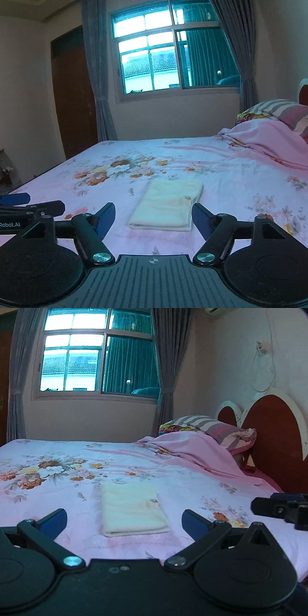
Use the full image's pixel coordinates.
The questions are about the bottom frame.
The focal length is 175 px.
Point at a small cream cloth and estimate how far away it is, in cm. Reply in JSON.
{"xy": [132, 512], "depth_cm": 50.9}
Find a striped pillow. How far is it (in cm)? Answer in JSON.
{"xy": [212, 426], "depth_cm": 108.4}
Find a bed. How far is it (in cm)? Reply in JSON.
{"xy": [11, 502], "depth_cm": 48.9}
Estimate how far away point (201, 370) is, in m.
1.831
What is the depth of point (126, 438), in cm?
213.0
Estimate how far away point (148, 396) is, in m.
2.077
